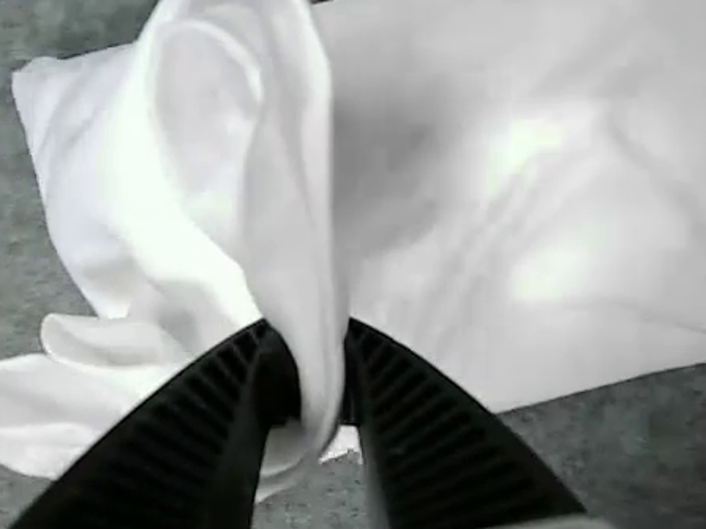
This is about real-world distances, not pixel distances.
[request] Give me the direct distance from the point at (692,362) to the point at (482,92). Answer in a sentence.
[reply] The point at (692,362) and the point at (482,92) sit about 10.6 centimetres from each other.
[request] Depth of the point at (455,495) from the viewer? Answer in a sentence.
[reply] The camera sees the point at (455,495) at a depth of 8.8 centimetres.
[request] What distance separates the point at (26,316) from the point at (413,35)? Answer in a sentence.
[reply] Measured point to point, the point at (26,316) and the point at (413,35) are 14.4 centimetres apart.
